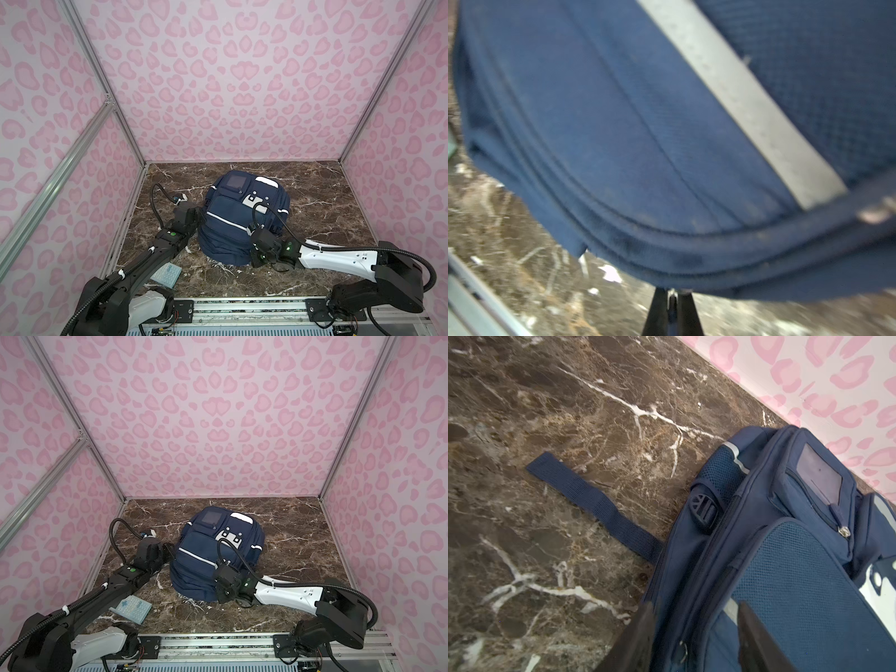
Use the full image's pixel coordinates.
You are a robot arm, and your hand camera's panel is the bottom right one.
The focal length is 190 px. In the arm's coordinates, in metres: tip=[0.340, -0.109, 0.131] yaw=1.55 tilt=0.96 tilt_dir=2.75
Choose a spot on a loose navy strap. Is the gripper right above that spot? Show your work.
Loose navy strap: at (595, 504)
Spot straight below the gripper: (664, 606)
Offset right in the picture ≈ -0.055 m
Offset up in the picture ≈ 0.089 m
Picture right, in the arm's axes = (cos(yaw), sin(yaw)) = (cos(1.55), sin(1.55)) = (0.021, 1.000)
Picture up, in the arm's axes = (-sin(yaw), cos(yaw)) = (-1.000, 0.021)
Move = offset right × picture right + offset up × picture up = -0.055 × (0.021, 1.000) + 0.089 × (-1.000, 0.021) = (-0.090, -0.053) m
New position = tip + move = (0.340, -0.109) + (-0.090, -0.053) = (0.250, -0.162) m
Distance to move = √((-0.090)² + (-0.053)²) = 0.104 m
Lined up (within 0.02 m)? 0.104 ≥ 0.02, so no
